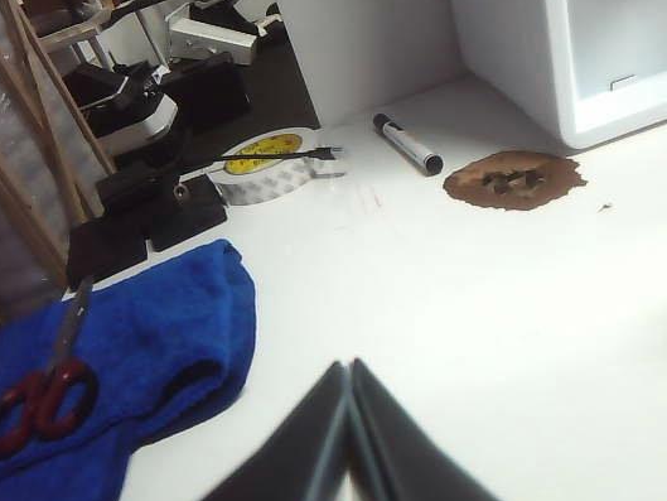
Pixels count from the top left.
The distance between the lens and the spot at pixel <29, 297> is 229.5 centimeters.
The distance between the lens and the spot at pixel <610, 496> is 22.8 centimeters.
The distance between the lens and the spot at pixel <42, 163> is 230.5 centimeters.
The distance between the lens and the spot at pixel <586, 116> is 43.2 centimeters.
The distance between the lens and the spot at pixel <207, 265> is 41.4 centimeters.
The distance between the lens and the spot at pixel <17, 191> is 206.9 centimeters.
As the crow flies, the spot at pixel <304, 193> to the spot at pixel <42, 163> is 212.3 centimeters.
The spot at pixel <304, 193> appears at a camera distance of 53.3 centimeters.
